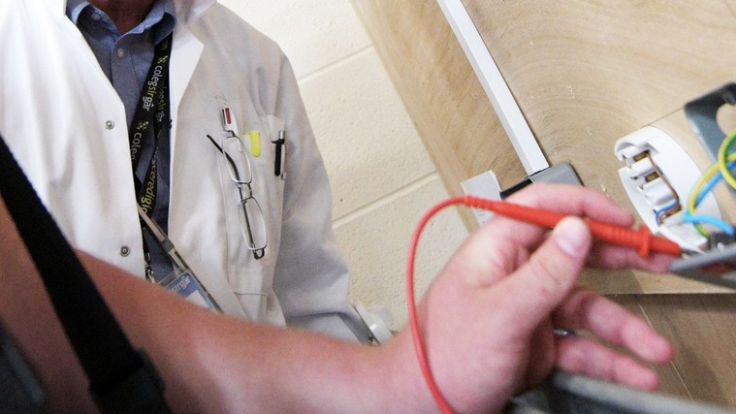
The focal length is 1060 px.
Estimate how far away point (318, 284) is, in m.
1.524
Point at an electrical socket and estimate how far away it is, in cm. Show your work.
Position in the image: (662, 183)
Endpoints: (634, 131), (697, 248)
Span in pixels = sqrt((697 - 634)**2 + (248 - 131)**2) = 133 px
Physical span ~ 8.3 cm
Depth = focal length * physical span / span in pixels = 1060 * 8.3 / 133 = 66.2 cm
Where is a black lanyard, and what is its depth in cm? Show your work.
Position in the image: (150, 129)
Endpoints: (144, 274), (163, 38)
Span in pixels = sqrt((163 - 144)**2 + (274 - 38)**2) = 237 px
Physical span ~ 31.8 cm
Depth = focal length * physical span / span in pixels = 1060 * 31.8 / 237 = 142.2 cm
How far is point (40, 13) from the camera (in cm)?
138.9
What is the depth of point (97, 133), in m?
1.332
